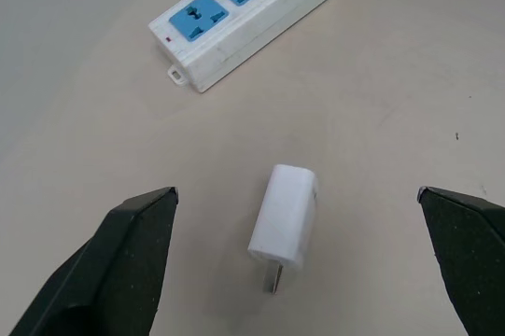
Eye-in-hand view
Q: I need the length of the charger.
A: ~2.6 in
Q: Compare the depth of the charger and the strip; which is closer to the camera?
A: The charger
